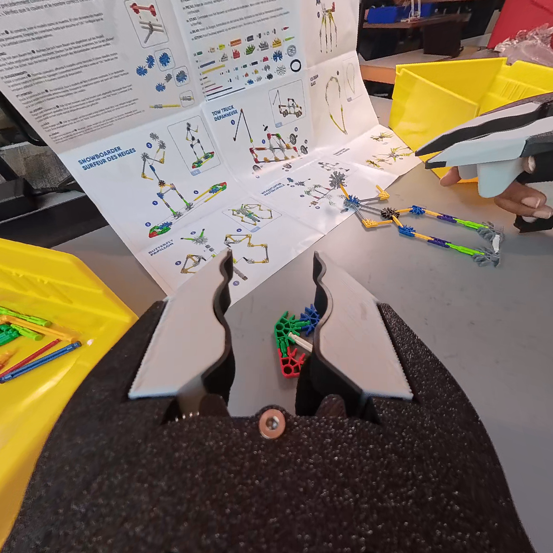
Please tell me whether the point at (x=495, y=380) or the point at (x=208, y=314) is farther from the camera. the point at (x=495, y=380)
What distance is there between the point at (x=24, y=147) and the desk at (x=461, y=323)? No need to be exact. 387 cm
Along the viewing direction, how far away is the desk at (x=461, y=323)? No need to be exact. 21 cm
